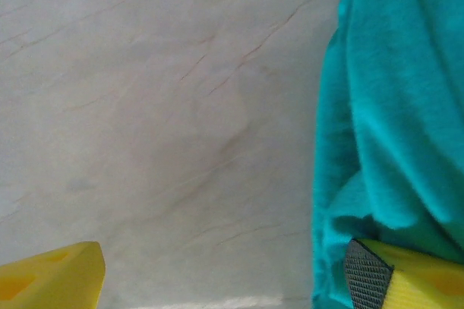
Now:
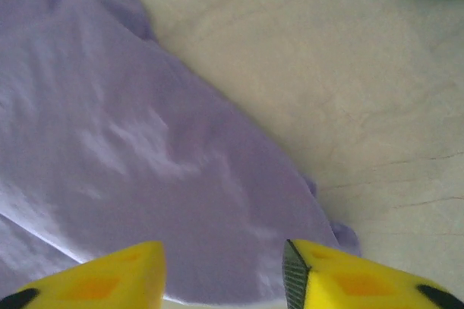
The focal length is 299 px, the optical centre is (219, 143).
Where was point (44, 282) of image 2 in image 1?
on the gripper
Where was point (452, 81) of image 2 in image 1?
out of view
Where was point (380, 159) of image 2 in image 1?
out of view
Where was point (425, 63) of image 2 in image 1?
out of view
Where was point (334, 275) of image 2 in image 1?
on the gripper
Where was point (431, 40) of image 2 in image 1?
out of view
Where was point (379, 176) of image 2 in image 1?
out of view
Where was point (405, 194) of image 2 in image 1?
out of view
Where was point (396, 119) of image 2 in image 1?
out of view
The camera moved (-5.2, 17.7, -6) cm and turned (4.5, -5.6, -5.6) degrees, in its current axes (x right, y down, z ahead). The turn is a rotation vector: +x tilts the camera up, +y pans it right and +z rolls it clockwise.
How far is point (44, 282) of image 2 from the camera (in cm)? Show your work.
Same point in image 1: it moves with the camera, so can't triangulate
Depth by eye ~ 6.7 cm
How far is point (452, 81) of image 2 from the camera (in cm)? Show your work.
Same point in image 1: out of view, so can't triangulate
Depth by eye ~ 16.3 cm
